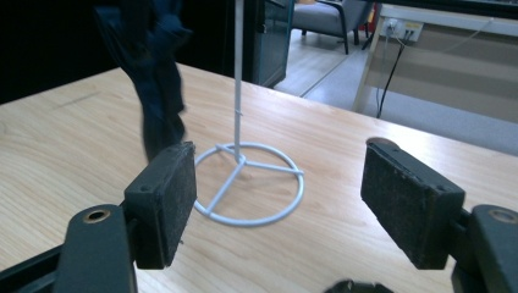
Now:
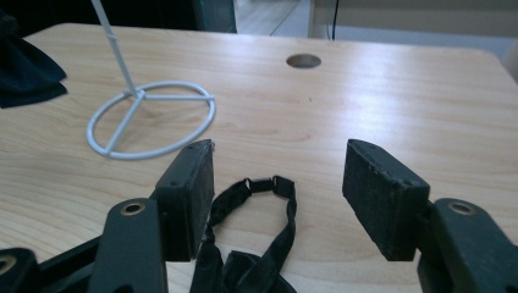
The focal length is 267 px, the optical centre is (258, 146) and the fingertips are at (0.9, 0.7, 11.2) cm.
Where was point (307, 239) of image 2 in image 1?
out of view
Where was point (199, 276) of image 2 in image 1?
out of view
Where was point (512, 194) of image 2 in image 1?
out of view
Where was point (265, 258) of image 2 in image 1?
out of view
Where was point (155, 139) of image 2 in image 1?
[248, 206]
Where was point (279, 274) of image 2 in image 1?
out of view
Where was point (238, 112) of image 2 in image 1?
[326, 194]
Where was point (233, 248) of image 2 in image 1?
out of view
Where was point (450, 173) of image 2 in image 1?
out of view
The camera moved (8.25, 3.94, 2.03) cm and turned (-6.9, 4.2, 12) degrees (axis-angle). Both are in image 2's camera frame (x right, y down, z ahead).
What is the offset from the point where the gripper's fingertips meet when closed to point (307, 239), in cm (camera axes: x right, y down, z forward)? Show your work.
Same point in image 1: out of view, so can't triangulate
Estimated depth ≈ 18.1 cm
Right of the camera = (x − centre x) × depth ÷ focal length = (307 − 258) × 18.1 ÷ 267 = 3.3 cm
Down from the camera = (y − centre y) × depth ÷ focal length = (239 − 146) × 18.1 ÷ 267 = 6.3 cm
Offset = (right, down, depth) − fingertips = (3.3, 6.3, 18.1) − (0.9, 0.7, 11.2) = (2.4, 5.6, 6.9) cm
Would the fingertips close on that exact spot? no
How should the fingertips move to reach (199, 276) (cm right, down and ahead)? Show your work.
Same point in image 1: out of view, so can't triangulate
Estimated depth ≈ 15.7 cm
Right of the camera = (x − centre x) × depth ÷ focal length = (199 − 258) × 15.7 ÷ 267 = -3.5 cm
Down from the camera = (y − centre y) × depth ÷ focal length = (276 − 146) × 15.7 ÷ 267 = 7.6 cm
Offset = (right, down, depth) − fingertips = (-3.5, 7.6, 15.7) − (0.9, 0.7, 11.2) = (-4.4, 6.9, 4.5) cm
Would the fingertips close on that exact spot? no
